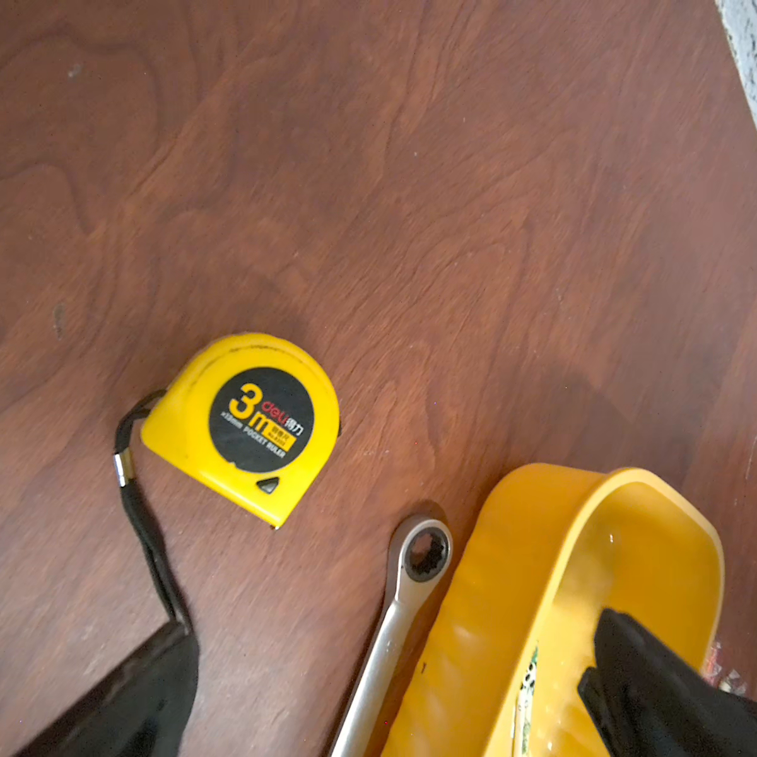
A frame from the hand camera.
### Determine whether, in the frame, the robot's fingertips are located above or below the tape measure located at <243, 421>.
below

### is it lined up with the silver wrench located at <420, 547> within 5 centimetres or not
no

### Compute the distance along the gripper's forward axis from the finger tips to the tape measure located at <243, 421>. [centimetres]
5.9

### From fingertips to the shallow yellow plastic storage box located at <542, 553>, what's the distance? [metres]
0.097

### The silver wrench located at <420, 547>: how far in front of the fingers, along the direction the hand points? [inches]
3.7

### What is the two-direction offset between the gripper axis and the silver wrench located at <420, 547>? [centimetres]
right 0.9; down 7.8

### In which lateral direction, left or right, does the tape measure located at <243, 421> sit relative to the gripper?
left

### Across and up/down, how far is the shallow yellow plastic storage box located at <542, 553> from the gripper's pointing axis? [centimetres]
right 5.7; down 4.8

